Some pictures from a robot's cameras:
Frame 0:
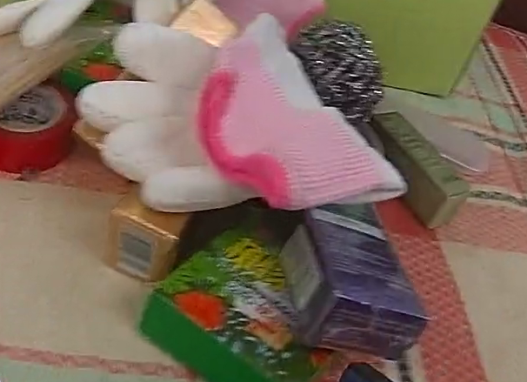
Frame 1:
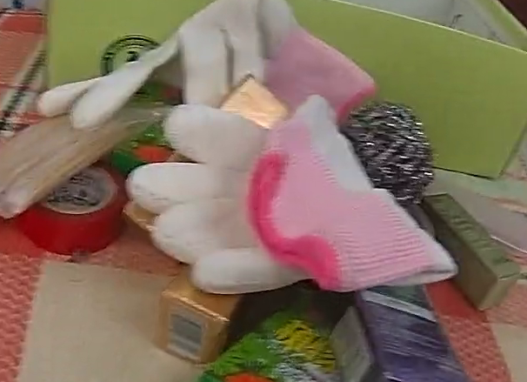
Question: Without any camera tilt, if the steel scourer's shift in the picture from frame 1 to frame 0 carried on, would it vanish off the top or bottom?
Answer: Top.

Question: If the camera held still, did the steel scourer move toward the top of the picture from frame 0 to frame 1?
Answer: No.

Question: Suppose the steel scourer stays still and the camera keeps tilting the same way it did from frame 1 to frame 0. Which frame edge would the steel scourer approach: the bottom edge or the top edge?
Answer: The top edge.

